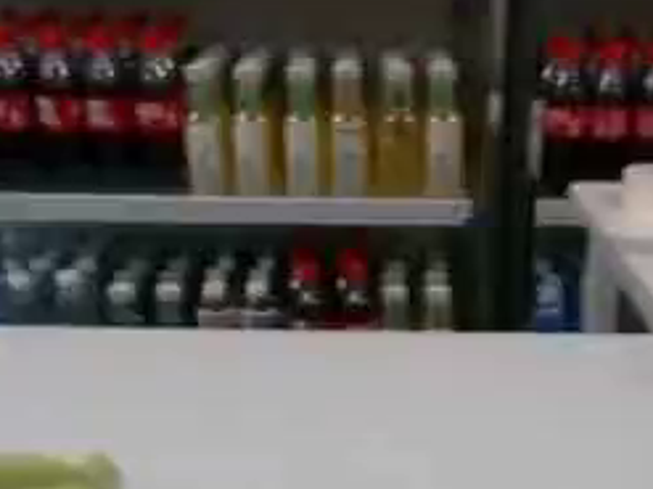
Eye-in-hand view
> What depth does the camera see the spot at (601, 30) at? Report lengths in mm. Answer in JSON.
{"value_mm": 1493}
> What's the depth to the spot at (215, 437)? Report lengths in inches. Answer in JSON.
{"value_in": 20.2}
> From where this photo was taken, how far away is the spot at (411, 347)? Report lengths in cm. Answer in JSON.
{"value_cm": 63.7}
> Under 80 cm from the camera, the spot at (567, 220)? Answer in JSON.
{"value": false}
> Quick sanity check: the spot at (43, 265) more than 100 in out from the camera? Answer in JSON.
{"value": false}
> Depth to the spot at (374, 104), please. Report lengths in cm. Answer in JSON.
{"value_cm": 137.3}
